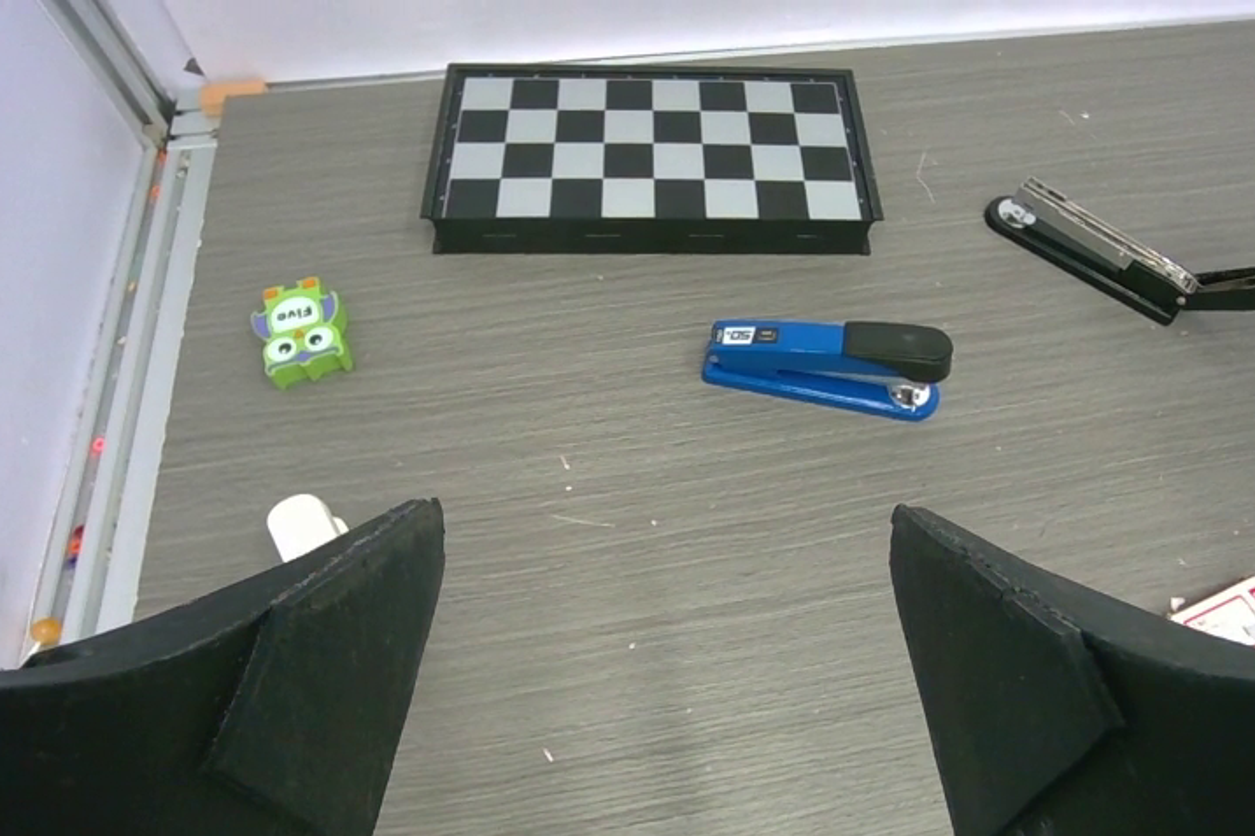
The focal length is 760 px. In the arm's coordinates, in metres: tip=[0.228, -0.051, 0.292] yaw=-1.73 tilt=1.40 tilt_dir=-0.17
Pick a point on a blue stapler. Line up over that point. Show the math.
Blue stapler: at (866, 367)
Going straight down, the gripper lands at: (653, 730)
Offset right in the picture ≈ 0.125 m
Offset up in the picture ≈ 0.199 m
Picture right, in the arm's axes = (cos(yaw), sin(yaw)) = (cos(-1.73), sin(-1.73)) = (-0.159, -0.987)
Picture up, in the arm's axes = (-sin(yaw), cos(yaw)) = (0.987, -0.159)
Move = offset right × picture right + offset up × picture up = 0.125 × (-0.159, -0.987) + 0.199 × (0.987, -0.159) = (0.177, -0.155) m
Goal = tip + move = (0.228, -0.051) + (0.177, -0.155) = (0.405, -0.206) m
Distance to move = √(0.177² + (-0.155)²) = 0.235 m
Already lined up (within 0.02 m)? 0.235 ≥ 0.02, so no
